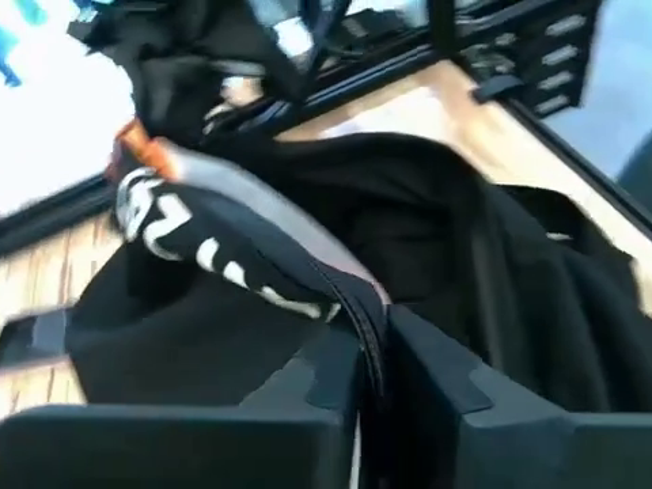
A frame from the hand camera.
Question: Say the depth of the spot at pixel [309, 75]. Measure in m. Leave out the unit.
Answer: 0.304

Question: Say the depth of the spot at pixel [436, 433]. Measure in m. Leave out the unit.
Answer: 0.065

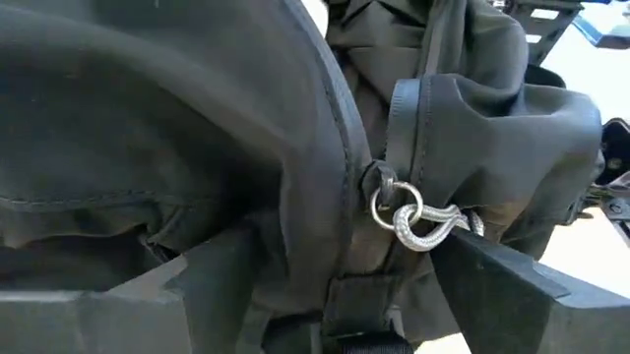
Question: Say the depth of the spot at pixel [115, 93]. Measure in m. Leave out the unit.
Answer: 0.085

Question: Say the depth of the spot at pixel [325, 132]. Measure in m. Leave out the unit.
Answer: 0.082

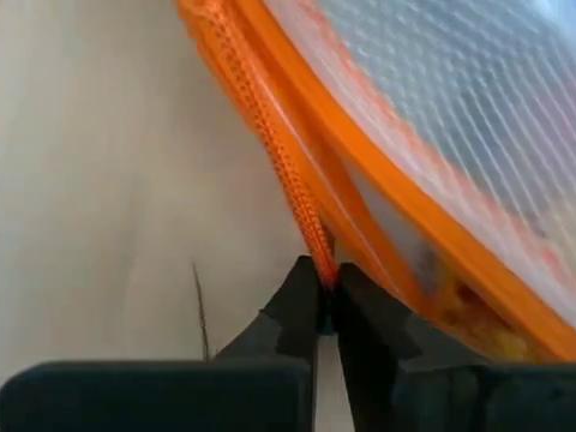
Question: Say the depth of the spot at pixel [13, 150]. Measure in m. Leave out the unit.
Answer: 0.097

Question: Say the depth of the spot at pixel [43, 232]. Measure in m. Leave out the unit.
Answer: 0.098

